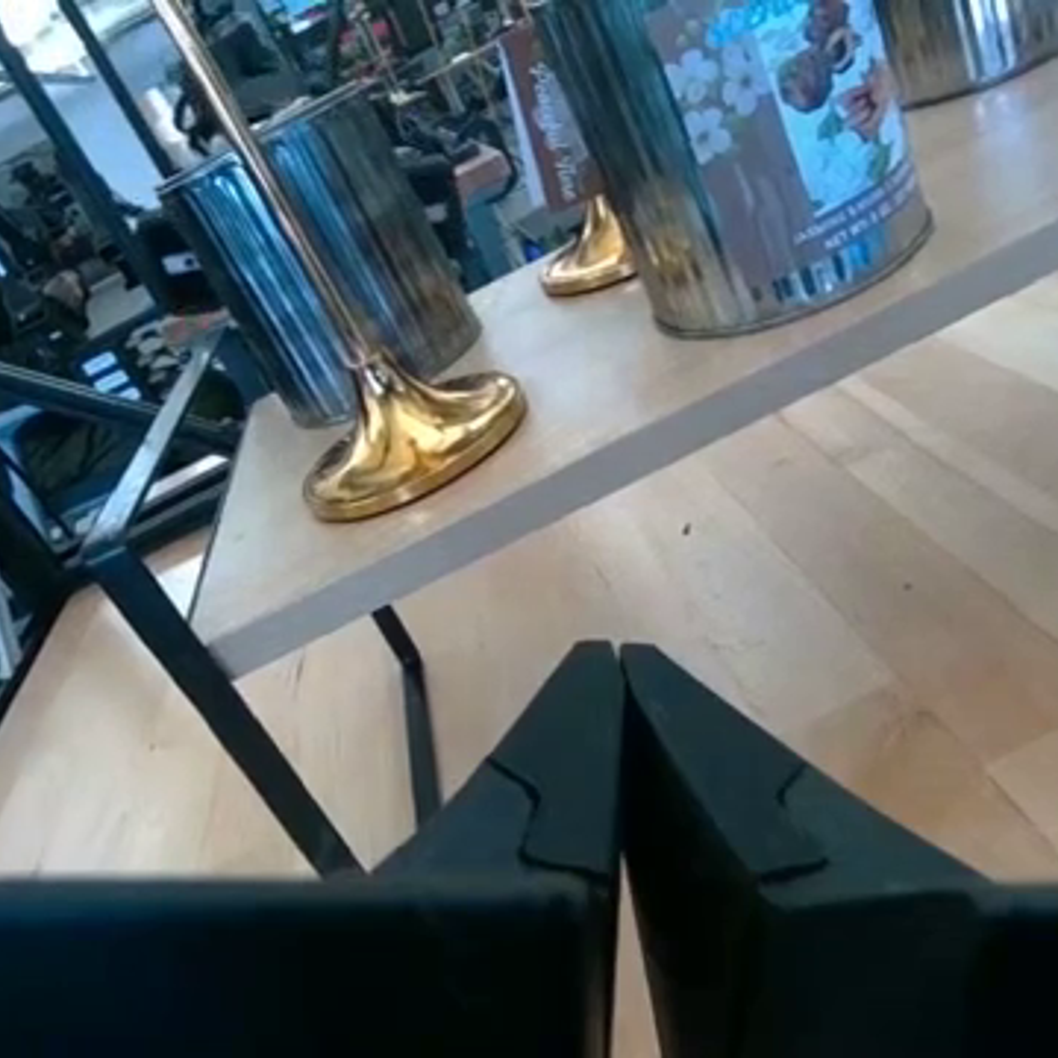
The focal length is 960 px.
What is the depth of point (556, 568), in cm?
47.9
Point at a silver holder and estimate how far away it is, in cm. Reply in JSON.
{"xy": [774, 148], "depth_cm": 21.0}
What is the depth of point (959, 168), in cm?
26.8
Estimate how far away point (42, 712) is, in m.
0.607
